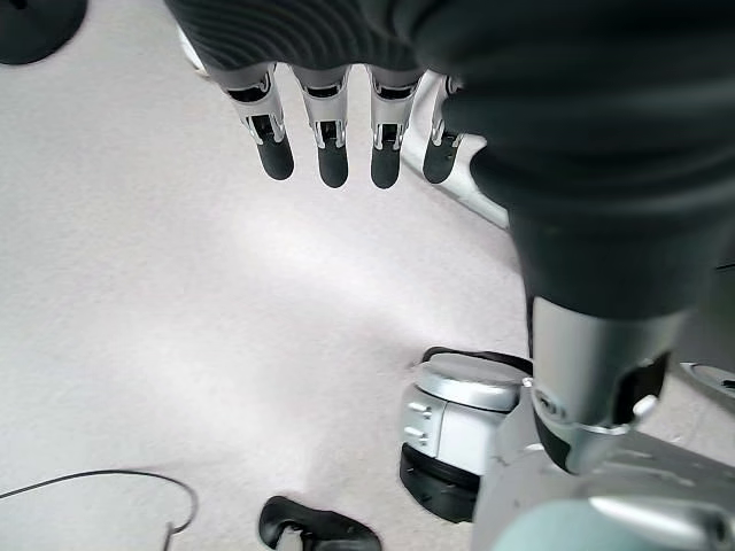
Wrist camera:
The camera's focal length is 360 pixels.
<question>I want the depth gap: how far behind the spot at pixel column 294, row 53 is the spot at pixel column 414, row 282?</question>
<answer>55.1cm</answer>
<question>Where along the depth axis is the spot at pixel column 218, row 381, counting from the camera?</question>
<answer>59.7cm</answer>
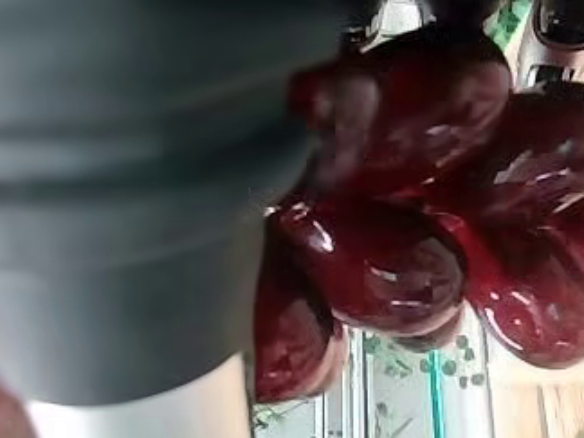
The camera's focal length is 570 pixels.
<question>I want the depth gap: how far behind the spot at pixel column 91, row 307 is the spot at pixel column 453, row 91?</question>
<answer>3.4cm</answer>
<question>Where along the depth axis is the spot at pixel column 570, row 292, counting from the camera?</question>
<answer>9.9cm</answer>
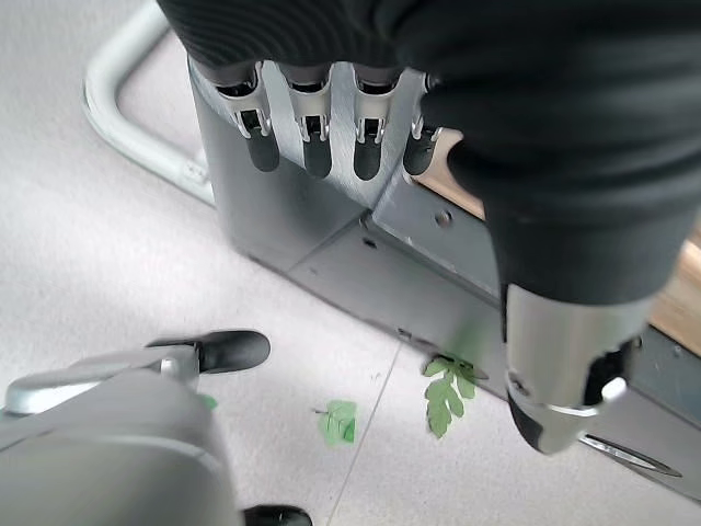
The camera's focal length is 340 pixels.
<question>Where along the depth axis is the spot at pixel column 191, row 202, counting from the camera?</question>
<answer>58.7cm</answer>
